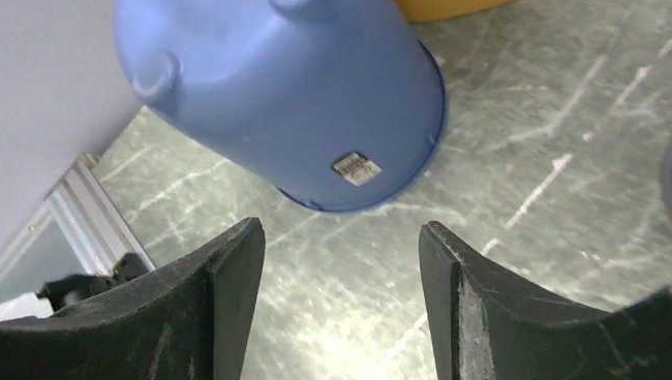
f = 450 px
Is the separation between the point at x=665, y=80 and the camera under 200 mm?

no

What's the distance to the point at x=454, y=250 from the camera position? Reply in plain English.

The distance from the camera to the point at x=454, y=250 is 109 mm.

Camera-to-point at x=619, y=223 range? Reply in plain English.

The z-distance from the camera to the point at x=619, y=223 is 408 mm.

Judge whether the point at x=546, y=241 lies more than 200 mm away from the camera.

yes

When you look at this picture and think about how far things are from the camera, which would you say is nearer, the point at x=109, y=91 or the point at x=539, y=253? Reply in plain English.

Between the point at x=109, y=91 and the point at x=539, y=253, the one that comes first in depth is the point at x=539, y=253.

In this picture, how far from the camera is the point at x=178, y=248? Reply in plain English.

In this image, the depth of the point at x=178, y=248 is roughly 601 mm.

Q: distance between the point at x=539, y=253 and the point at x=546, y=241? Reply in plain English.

The distance of the point at x=539, y=253 from the point at x=546, y=241 is about 14 mm.

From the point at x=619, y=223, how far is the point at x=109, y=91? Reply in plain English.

Straight-line distance, the point at x=619, y=223 to the point at x=109, y=91: 667 mm.

